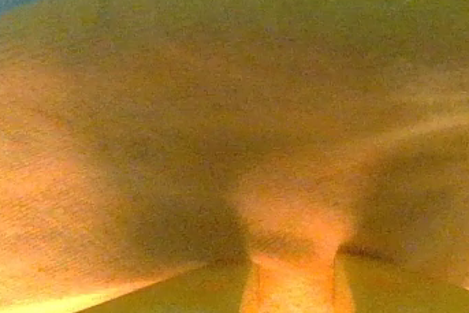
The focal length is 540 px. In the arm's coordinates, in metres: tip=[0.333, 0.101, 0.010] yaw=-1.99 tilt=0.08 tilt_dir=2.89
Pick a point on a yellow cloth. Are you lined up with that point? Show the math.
Yellow cloth: pixel (442, 60)
Going straight down, the gripper lands at: (295, 279)
Offset right in the picture ≈ 0.019 m
Offset up in the picture ≈ 0.043 m
Picture right, in the arm's axes = (cos(yaw), sin(yaw)) = (cos(-1.99), sin(-1.99)) = (-0.407, -0.913)
Picture up, in the arm's axes = (-sin(yaw), cos(yaw)) = (0.913, -0.407)
Move = offset right * picture right + offset up * picture up = 0.019 * (-0.407, -0.913) + 0.043 * (0.913, -0.407) = (0.032, -0.035) m
Target = tip + move = (0.333, 0.101) + (0.032, -0.035) = (0.365, 0.066) m
Length of the move = sqrt(0.032^2 + (-0.035)^2) = 0.047 m
Lined up (within 0.02 m)? 0.047 >= 0.02, so no
